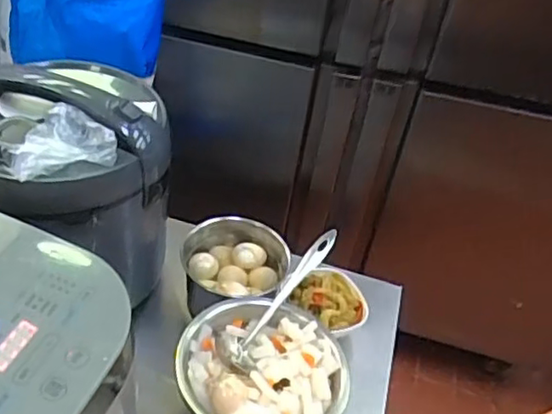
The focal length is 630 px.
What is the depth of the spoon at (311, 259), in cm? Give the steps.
Edge pixels: (331, 229), (238, 371)
Real span parallel to the image plane ≈ 21.3 cm
Apparent span = √((331 - 238)² + (371 - 229)²) = 170 px
Depth = focal length × real span / apparent span = 630 × 21.3 / 170 = 78.9 cm
